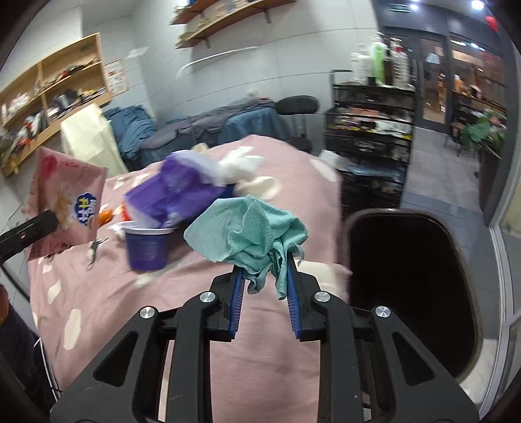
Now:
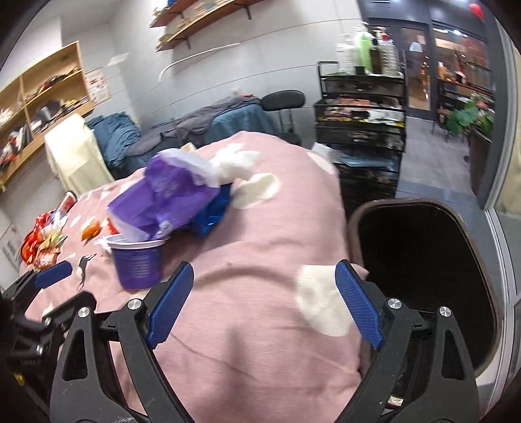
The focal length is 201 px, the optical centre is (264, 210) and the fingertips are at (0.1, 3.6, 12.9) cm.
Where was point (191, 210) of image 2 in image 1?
[198, 204]
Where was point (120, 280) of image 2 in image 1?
[130, 261]
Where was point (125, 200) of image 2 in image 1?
[140, 192]
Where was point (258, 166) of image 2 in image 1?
[262, 170]
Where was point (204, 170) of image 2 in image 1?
[211, 171]
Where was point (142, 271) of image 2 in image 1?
[150, 254]
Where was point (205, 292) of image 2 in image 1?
[203, 275]
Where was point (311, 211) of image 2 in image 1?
[306, 213]
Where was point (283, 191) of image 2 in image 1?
[282, 194]
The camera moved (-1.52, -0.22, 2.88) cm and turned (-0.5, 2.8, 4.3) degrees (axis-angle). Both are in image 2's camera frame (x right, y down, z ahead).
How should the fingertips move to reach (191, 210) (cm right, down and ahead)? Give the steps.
Same point in image 1: (198, 204)
Lens distortion: small
Without the rotation = (198, 204) rotated by (0.5, -2.8, -4.3) degrees = (187, 208)
Parallax in x = 187 - 191 = -4 px, too small to triangulate
Depth ≈ 20.7 cm
Right of the camera ≈ -7.9 cm
Down from the camera ≈ 0.0 cm
Offset = (right, down, depth) - fingertips = (-7.9, 0.0, 20.7) - (0.1, 3.6, 12.9) = (-8.0, -3.6, 7.8) cm
Between the fingers? no
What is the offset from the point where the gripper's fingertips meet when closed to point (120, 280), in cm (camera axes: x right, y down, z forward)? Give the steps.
Same point in image 1: (130, 261)
Lens distortion: too large to triangulate
Depth ≈ 19.0 cm
Right of the camera ≈ -17.8 cm
Down from the camera ≈ 8.7 cm
Offset = (right, down, depth) - fingertips = (-17.8, 8.7, 19.0) - (0.1, 3.6, 12.9) = (-17.9, 5.1, 6.1) cm
Between the fingers? no
